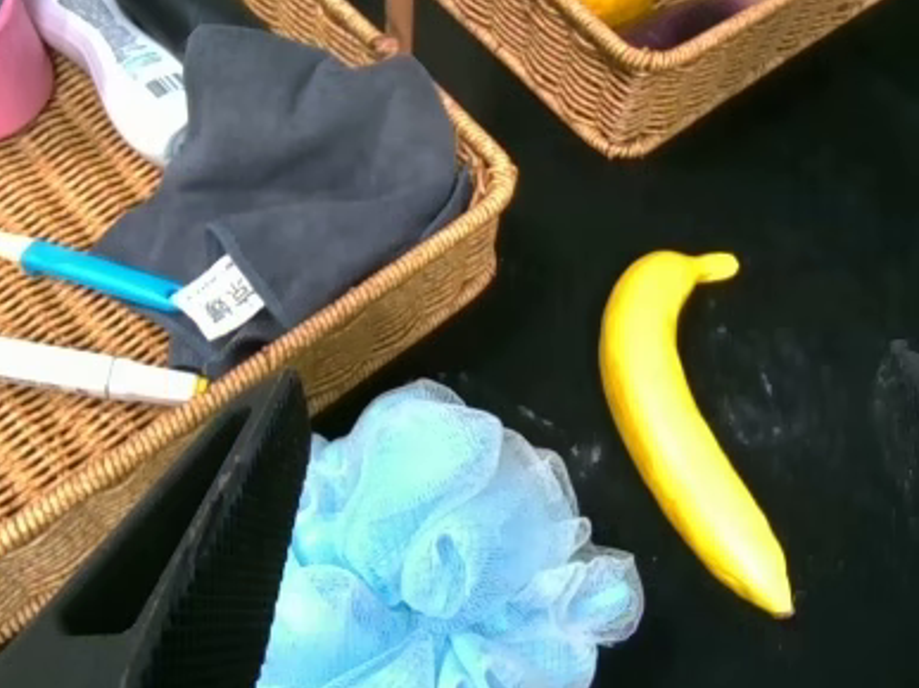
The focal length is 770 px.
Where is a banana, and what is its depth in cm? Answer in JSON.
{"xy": [689, 473], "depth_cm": 33.1}
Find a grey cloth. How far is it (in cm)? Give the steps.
Position in the image: (314, 176)
Edges: (121, 262), (416, 62)
Span in pixels = sqrt((416 - 121)^2 + (262 - 62)^2) = 356 px
True span: about 16.0 cm
Distance from the camera = focal length * true span / span in pixels = 770 * 16.0 / 356 = 34.6 cm
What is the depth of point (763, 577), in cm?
32.1
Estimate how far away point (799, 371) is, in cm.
39.4
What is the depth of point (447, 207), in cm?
32.7
